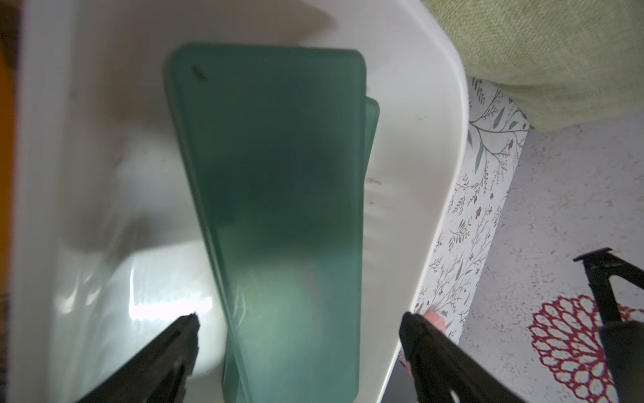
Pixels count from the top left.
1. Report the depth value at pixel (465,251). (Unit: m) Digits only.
0.305
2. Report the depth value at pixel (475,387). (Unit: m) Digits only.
0.054
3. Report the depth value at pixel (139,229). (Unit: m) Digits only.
0.094
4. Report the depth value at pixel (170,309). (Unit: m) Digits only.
0.111
